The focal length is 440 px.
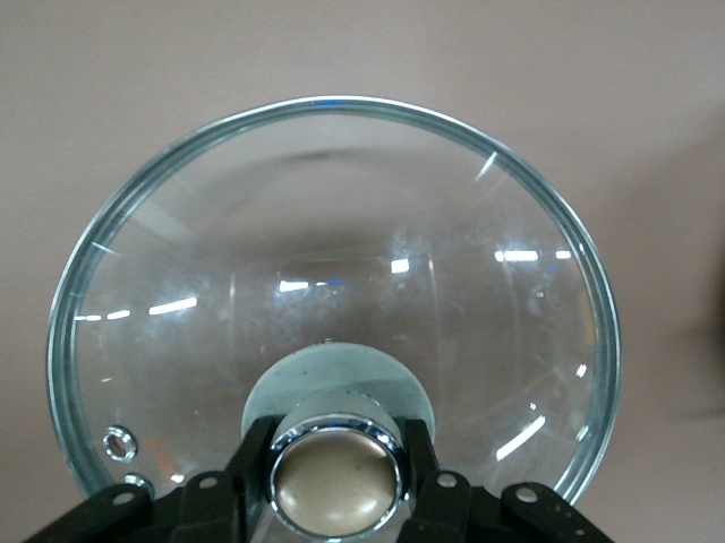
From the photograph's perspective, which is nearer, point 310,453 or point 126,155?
point 310,453

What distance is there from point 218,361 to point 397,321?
103mm

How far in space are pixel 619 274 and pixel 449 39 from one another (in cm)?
18.2

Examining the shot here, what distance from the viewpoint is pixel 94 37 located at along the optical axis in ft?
0.766

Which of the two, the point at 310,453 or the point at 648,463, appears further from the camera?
the point at 648,463

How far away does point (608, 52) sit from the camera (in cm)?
25.6

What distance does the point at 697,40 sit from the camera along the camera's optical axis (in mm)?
259

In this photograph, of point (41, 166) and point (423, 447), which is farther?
point (41, 166)

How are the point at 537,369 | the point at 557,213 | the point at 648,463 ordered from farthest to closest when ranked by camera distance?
1. the point at 648,463
2. the point at 537,369
3. the point at 557,213

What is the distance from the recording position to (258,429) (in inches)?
5.89

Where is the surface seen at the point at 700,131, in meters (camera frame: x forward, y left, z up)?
(0.270, -0.207, 0.090)

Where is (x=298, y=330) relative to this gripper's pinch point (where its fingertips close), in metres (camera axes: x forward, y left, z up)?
(0.087, 0.028, 0.031)

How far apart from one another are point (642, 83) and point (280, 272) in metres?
0.244

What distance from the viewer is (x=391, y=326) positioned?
0.260 metres

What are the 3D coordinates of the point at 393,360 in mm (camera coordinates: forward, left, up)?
(163, -10, -31)

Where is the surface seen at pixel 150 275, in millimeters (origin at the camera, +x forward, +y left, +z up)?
(214, 106, 0)

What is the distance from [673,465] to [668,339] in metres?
0.100

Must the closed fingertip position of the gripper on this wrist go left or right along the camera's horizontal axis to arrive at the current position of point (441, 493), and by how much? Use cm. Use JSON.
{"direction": "right", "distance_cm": 2.9}

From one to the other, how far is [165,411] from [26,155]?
0.163 metres

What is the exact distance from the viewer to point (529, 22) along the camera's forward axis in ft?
0.817

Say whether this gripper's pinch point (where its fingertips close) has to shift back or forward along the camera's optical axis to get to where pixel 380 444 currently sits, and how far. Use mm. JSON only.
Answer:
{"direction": "back", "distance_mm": 30}

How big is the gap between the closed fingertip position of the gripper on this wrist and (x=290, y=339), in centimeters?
9.6

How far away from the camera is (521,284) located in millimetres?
247

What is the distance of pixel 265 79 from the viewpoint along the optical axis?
0.802ft

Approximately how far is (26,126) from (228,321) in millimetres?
155

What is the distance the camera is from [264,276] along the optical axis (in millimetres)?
248

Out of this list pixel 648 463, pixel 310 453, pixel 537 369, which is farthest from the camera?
pixel 648 463
